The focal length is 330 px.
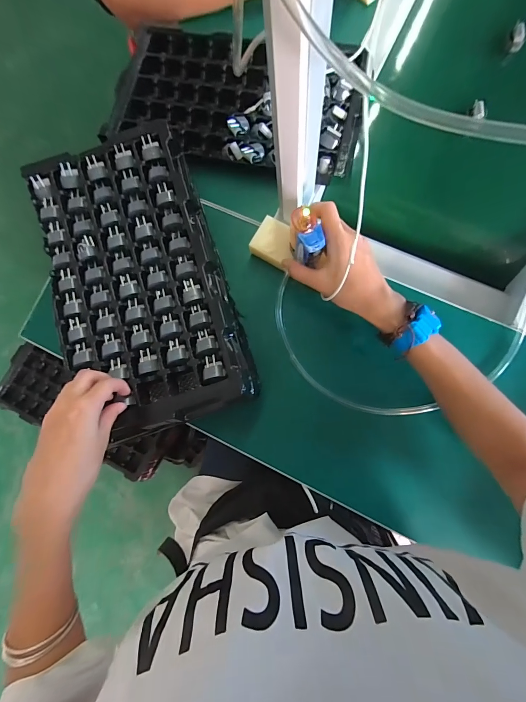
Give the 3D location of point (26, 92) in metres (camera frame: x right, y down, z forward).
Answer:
(-1.111, -1.216, 1.542)

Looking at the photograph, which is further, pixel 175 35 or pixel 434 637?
pixel 175 35

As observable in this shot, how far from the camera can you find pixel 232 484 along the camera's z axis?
20.31 inches

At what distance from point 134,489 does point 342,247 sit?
120.8 cm

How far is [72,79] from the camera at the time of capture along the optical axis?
151.8cm

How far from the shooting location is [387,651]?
0.624 feet

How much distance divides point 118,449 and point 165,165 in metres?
0.548

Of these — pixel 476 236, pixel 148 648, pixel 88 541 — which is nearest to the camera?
pixel 148 648

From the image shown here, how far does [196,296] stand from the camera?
15.37 inches

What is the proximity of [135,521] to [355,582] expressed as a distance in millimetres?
1207

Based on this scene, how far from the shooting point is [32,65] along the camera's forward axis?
153.3cm

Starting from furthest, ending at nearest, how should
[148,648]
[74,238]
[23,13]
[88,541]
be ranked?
[23,13] > [88,541] > [74,238] > [148,648]

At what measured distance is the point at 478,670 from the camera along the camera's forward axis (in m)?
0.176

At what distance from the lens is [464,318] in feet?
1.444

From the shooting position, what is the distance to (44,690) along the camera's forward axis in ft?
0.847

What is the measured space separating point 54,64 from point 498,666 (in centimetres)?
229.3

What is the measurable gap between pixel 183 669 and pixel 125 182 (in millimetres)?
473

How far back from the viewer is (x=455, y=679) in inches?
6.79

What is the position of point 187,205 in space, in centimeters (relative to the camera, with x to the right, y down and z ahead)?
(-9.1, -17.6, 39.7)

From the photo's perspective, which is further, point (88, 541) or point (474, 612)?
point (88, 541)

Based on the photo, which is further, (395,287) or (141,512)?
(141,512)

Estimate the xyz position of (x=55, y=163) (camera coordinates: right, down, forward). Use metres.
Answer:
(-0.262, -0.236, 0.414)
